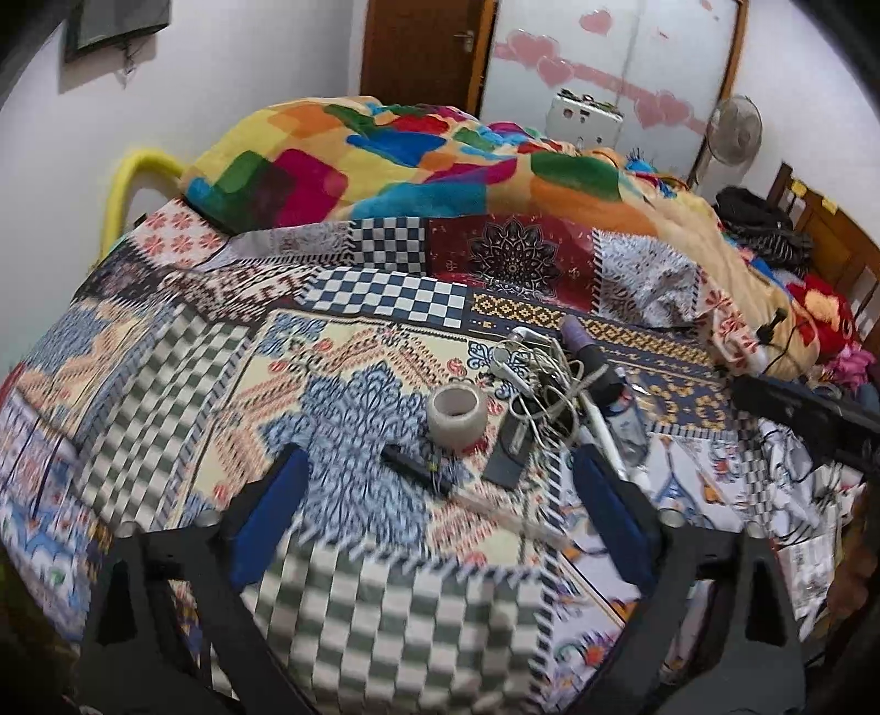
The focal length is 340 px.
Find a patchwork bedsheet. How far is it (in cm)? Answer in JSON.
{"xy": [203, 351], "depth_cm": 23.9}
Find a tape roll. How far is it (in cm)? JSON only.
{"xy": [462, 423], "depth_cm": 19.1}
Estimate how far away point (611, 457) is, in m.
0.190
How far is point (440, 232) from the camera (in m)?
0.382
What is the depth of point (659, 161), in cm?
152.7
